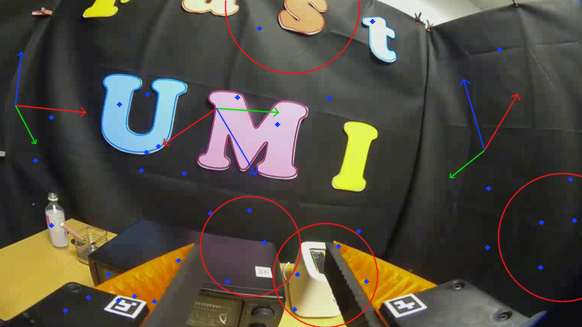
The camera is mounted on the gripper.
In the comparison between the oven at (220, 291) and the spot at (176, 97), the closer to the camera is the oven at (220, 291).
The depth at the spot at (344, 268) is 11 centimetres.
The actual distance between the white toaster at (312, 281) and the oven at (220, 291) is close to 22 centimetres.
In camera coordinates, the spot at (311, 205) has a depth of 93 centimetres.
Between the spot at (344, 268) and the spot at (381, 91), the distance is 104 centimetres.
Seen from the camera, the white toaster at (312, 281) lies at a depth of 46 centimetres.
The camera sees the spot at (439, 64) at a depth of 105 centimetres.
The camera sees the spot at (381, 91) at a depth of 99 centimetres.
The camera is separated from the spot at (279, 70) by 85 centimetres.
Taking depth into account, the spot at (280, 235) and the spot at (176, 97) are 68 centimetres apart.
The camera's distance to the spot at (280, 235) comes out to 90 centimetres.
